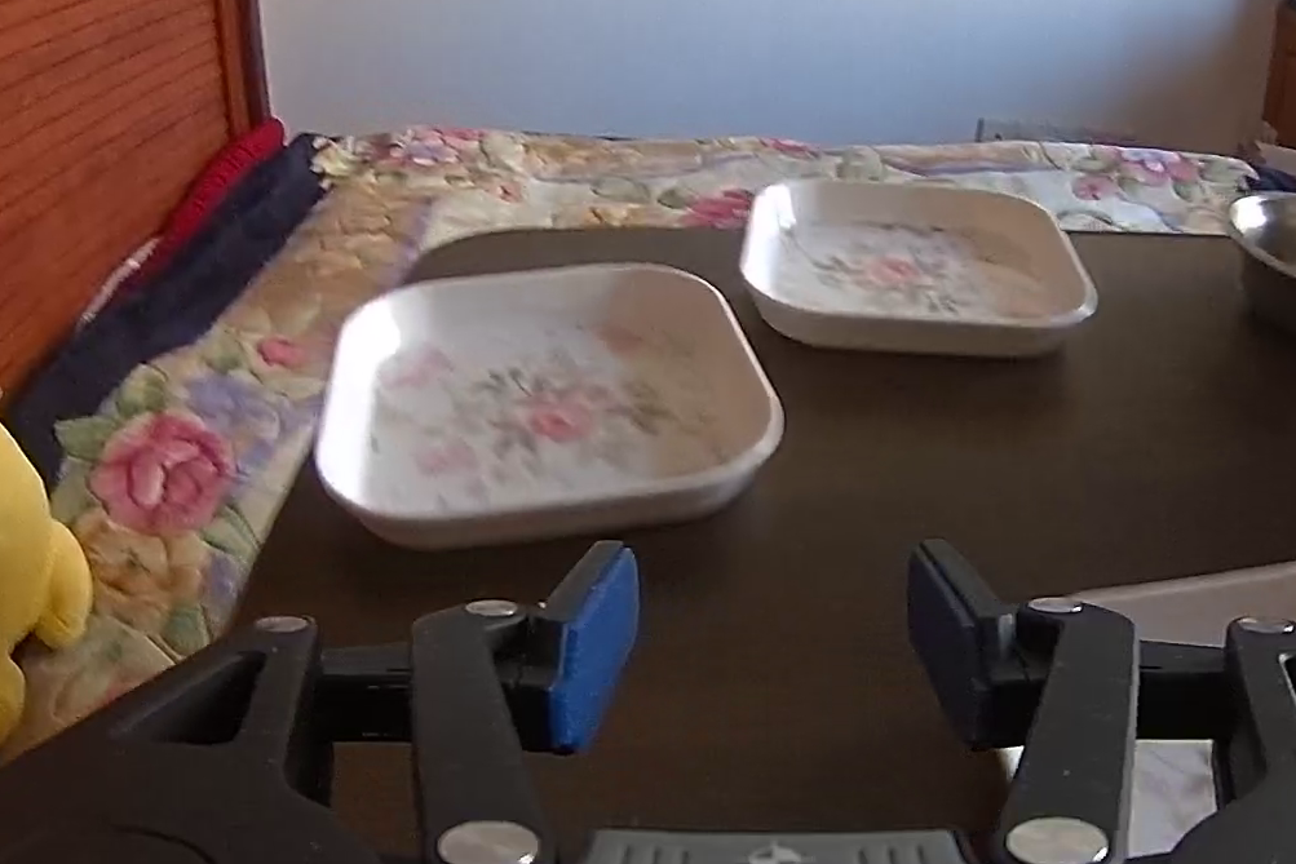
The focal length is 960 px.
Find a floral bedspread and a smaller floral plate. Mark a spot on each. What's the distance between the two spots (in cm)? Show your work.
Floral bedspread: pixel (177, 474), depth ≈ 59.4 cm
Smaller floral plate: pixel (536, 404), depth ≈ 32.4 cm
Gap across the image ≈ 35.9 cm
Depth gap = 59.4 - 32.4 = 27.0 cm
Distance = sqrt(gap across the image^2 + depth gap^2) = sqrt(35.9^2 + 27.0^2) = 44.9 cm
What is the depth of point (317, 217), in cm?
102.8
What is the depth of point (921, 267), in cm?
43.5
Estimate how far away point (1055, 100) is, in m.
2.129
